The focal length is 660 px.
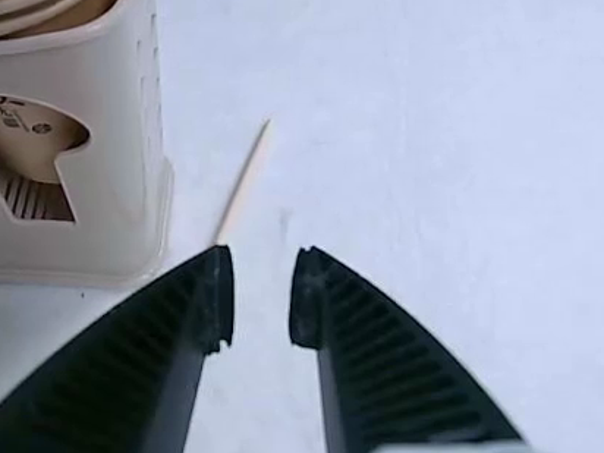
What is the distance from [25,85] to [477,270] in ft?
0.719

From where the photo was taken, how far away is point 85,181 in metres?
0.204

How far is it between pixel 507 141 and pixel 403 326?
0.836ft

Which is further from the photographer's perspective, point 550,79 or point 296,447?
point 550,79

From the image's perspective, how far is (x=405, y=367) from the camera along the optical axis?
103 mm

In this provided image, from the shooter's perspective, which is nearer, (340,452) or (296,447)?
(340,452)

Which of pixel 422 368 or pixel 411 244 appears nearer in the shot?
pixel 422 368

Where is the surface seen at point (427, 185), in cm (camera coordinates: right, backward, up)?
(6.1, -32.8, 2.0)

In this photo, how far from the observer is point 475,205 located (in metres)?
0.326

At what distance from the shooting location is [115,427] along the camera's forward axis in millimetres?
88

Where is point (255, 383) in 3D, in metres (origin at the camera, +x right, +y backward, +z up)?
(-0.019, -0.276, -0.064)

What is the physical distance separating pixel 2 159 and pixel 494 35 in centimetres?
28.0

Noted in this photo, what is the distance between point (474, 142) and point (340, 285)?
0.235 meters

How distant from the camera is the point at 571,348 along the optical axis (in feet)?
0.982

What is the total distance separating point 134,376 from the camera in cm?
9.9

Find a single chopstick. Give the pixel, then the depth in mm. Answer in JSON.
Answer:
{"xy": [241, 179], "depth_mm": 316}

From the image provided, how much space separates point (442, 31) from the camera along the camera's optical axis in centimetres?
37.3

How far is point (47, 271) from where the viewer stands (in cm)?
27.4
